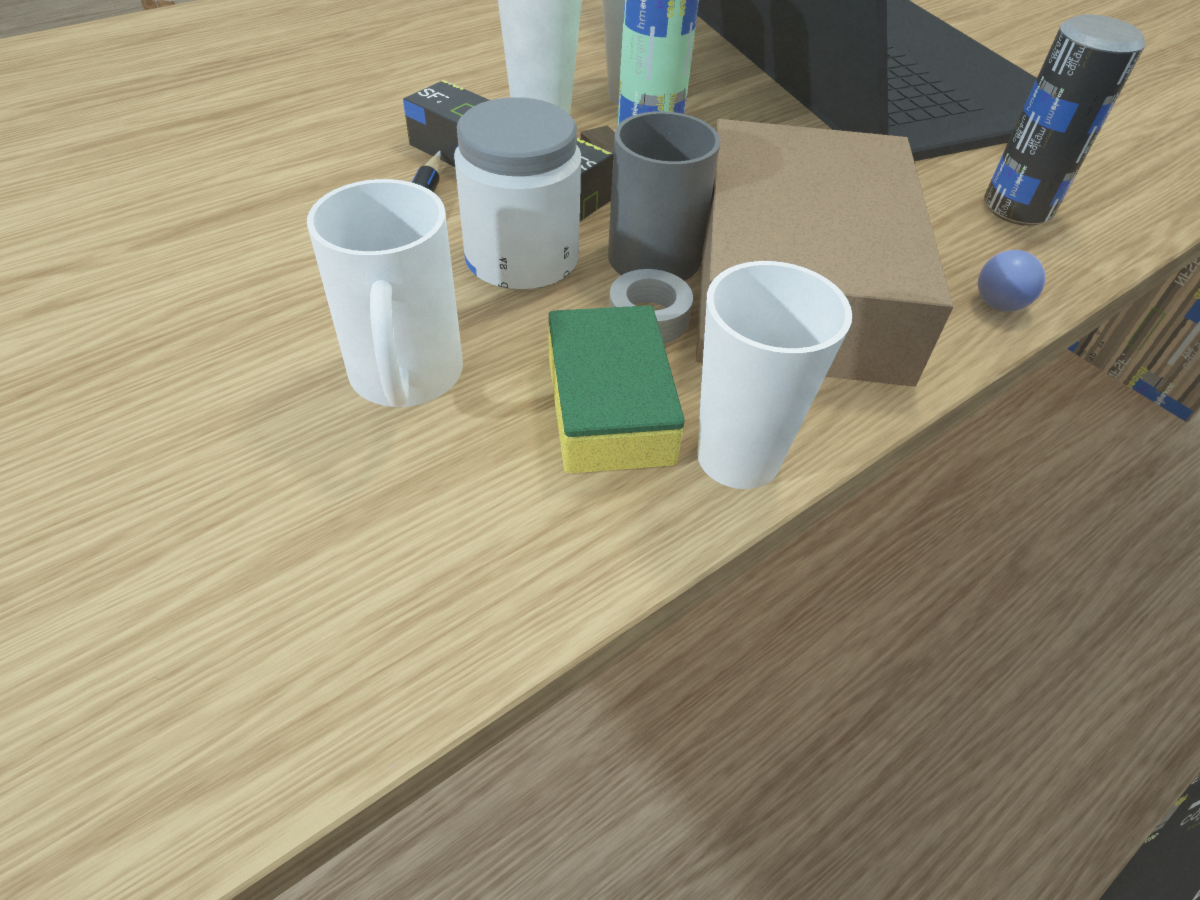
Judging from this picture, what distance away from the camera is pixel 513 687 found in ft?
1.15

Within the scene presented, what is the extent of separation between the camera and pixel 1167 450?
139.3 cm

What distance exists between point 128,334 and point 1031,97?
620 mm

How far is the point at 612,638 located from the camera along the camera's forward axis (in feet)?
1.21

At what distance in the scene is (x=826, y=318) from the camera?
1.251ft

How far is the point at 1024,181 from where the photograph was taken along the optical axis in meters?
0.58

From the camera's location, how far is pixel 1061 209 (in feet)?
2.06

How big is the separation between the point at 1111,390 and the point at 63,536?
1642mm

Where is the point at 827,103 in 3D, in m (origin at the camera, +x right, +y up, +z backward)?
(0.194, 0.295, -0.681)

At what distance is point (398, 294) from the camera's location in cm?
40.1

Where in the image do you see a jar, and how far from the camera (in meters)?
[519,192], 0.471 meters

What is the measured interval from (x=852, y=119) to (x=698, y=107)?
137mm

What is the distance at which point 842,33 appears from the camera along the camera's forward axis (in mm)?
601

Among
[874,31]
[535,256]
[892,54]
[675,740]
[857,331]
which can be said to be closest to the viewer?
[857,331]

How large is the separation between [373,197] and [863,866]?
0.91m

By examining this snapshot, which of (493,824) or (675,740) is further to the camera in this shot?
(675,740)

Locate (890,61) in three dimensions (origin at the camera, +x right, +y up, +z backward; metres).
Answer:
(0.277, 0.371, -0.764)
